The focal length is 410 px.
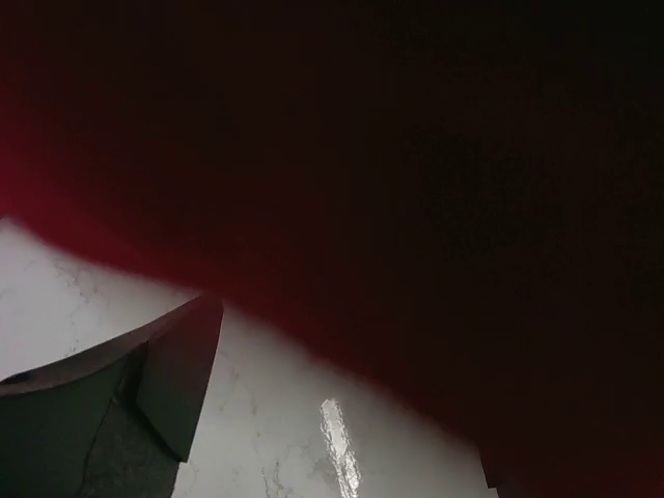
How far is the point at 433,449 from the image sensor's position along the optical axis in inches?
12.91

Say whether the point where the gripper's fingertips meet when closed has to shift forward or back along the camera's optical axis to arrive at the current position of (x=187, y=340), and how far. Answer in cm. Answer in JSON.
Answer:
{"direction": "back", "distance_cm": 3.3}

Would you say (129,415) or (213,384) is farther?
(213,384)

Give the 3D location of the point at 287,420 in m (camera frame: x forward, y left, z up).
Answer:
(0.353, 0.044, -0.148)

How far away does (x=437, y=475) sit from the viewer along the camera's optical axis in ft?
1.053

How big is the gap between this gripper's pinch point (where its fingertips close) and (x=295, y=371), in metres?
0.237

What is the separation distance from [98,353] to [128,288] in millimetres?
370

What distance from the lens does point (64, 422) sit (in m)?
0.065

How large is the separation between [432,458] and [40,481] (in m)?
0.318

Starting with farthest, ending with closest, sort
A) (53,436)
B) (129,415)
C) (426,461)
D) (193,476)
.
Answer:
1. (193,476)
2. (426,461)
3. (129,415)
4. (53,436)

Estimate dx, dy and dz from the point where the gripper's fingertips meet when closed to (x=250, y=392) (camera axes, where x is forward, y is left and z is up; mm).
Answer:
(217, 77, -110)

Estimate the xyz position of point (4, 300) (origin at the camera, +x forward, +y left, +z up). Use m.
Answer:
(0.441, 0.366, -0.055)

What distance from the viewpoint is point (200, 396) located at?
13.6 centimetres

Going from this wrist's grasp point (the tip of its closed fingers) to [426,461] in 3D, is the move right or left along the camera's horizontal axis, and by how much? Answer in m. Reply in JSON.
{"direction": "right", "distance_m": 0.073}

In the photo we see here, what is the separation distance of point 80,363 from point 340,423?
0.294m

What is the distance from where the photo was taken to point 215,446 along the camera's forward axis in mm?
355

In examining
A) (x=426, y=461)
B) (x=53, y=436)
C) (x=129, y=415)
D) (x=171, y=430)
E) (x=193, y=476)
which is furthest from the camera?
(x=193, y=476)

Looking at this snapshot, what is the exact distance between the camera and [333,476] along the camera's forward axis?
33.3cm

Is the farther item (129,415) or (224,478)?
(224,478)

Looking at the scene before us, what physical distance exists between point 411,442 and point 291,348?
0.429 feet

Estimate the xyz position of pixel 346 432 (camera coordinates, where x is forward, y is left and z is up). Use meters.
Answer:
(0.342, -0.007, -0.153)

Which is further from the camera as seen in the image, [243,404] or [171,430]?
[243,404]

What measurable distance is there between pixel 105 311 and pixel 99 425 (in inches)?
15.59

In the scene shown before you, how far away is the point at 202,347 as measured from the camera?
129mm

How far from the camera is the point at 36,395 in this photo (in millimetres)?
62

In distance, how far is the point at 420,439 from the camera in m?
0.332

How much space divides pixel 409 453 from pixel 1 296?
460 millimetres
